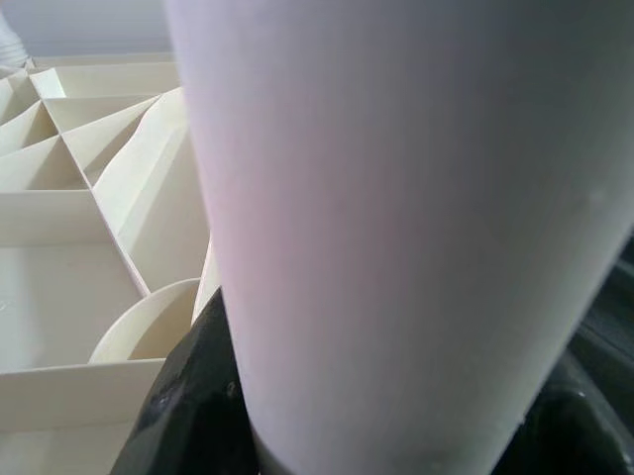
farther from lens, the spot at <211, 361> or the spot at <300, 95> = the spot at <211, 361>
the spot at <513, 216> z-depth = 44 millimetres
point-to-point distance the spot at <211, 361>–the spot at <408, 160> = 43 millimetres
spatial distance the spot at <535, 303> to the spot at <300, 95> = 40 millimetres
the spot at <260, 160> camera range = 45 millimetres
lens-to-spot at <479, 157> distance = 40 millimetres
the spot at <535, 303> depth value = 52 millimetres
